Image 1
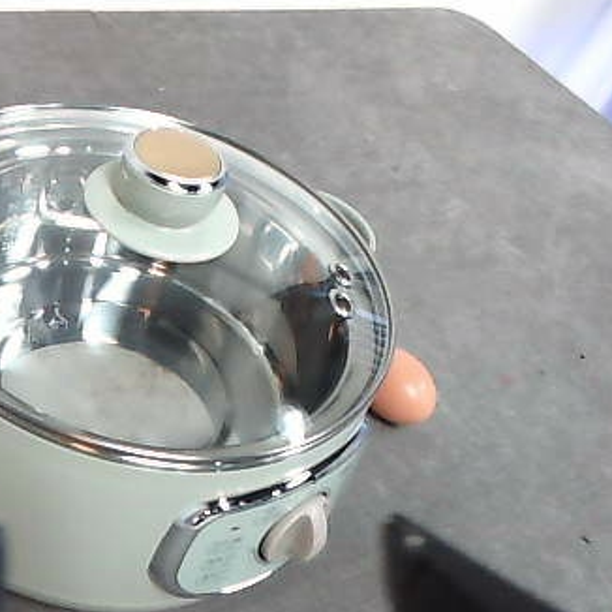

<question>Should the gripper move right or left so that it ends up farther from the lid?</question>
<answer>right</answer>
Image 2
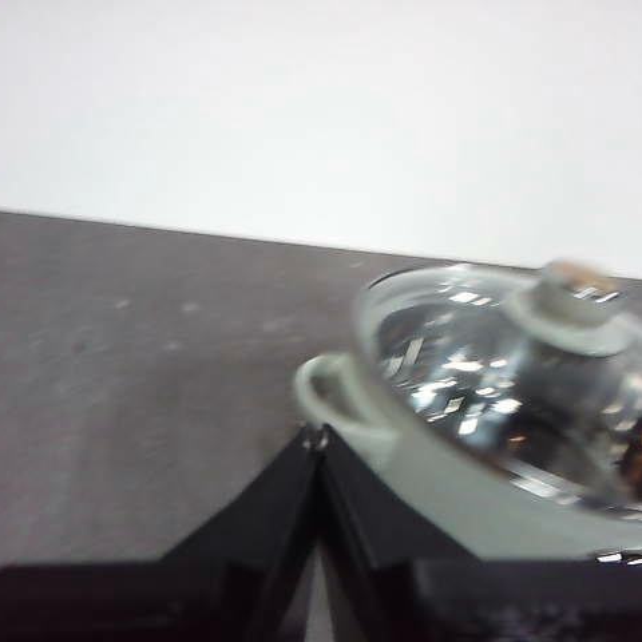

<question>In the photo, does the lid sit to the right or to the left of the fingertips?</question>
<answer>right</answer>
